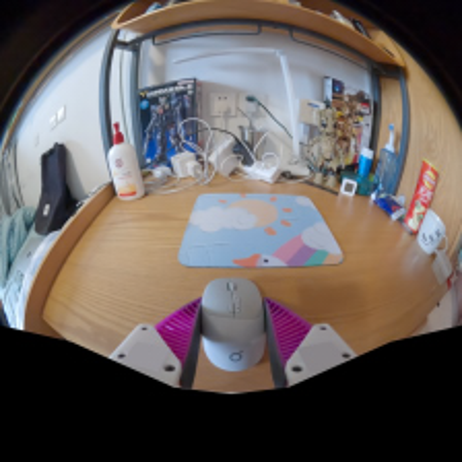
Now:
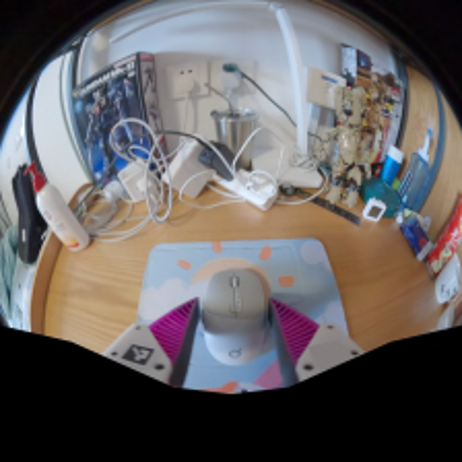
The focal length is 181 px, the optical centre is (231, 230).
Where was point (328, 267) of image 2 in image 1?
[315, 208]
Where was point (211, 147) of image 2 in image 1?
[240, 142]
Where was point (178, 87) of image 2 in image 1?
[216, 108]
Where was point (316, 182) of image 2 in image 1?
[306, 172]
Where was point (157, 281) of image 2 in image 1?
[204, 207]
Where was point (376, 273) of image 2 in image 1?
[352, 217]
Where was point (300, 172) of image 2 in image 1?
[295, 167]
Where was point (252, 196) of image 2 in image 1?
[264, 172]
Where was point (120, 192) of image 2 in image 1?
[169, 172]
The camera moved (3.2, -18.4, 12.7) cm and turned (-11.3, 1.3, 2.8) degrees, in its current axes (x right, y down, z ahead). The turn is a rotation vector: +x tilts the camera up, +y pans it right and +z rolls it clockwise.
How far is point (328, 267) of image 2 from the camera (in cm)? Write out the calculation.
In image 1: (315, 208)
Lens distortion: too large to triangulate
Estimated depth ≈ 23.3 cm
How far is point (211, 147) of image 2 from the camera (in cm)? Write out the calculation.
In image 1: (240, 142)
Lens distortion: too large to triangulate
Estimated depth ≈ 24.8 cm
